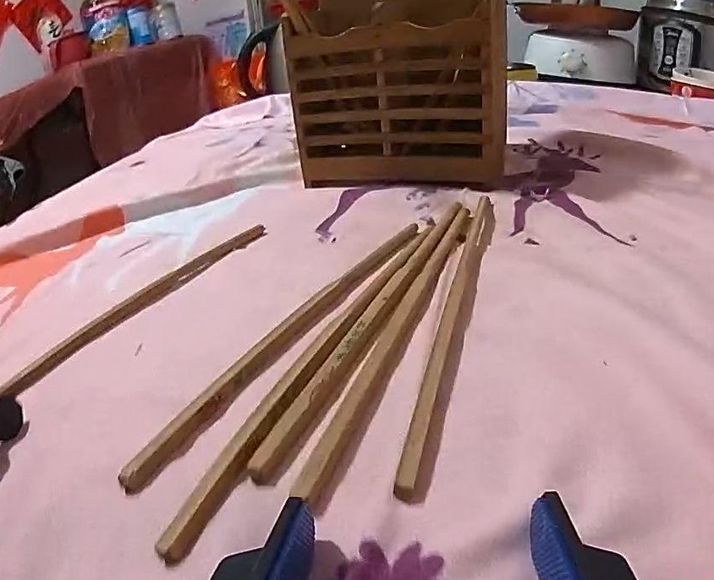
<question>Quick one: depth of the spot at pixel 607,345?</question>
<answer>16.9 centimeters</answer>
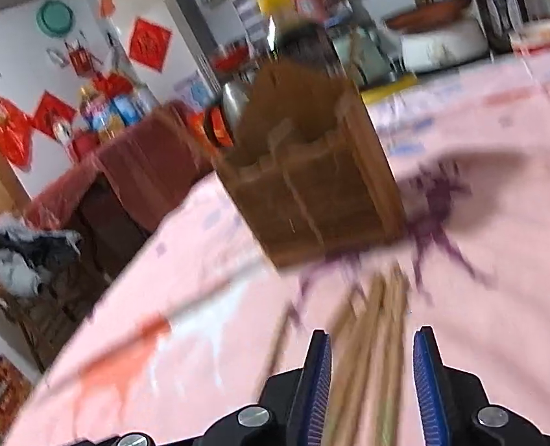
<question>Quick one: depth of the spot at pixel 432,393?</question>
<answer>8.1 centimeters</answer>
